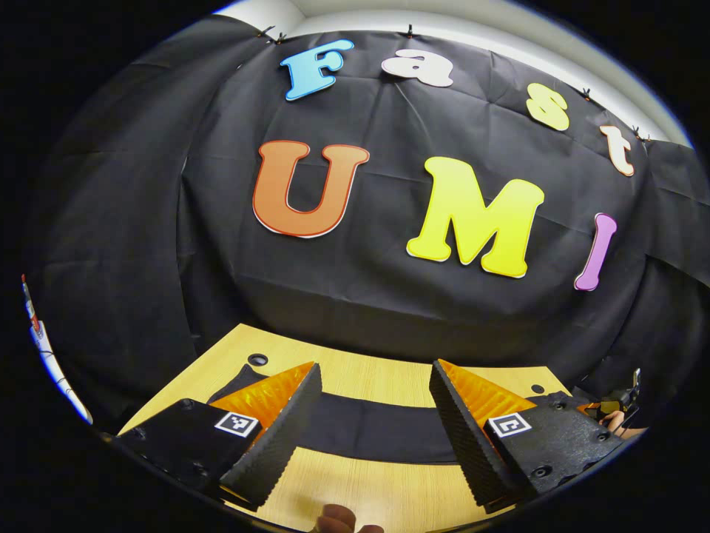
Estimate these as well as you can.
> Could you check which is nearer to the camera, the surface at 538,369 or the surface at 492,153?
The surface at 492,153
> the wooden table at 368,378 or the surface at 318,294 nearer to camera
The wooden table at 368,378
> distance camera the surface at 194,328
73.4 centimeters
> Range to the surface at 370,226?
57.8 centimeters
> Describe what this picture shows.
A fisheye view shows two black and orange gripper fingers over a light wooden table, with colourful letters on a black cloth backdrop behind it.
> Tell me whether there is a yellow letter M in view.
Yes, there is a yellow letter M on the black cloth.
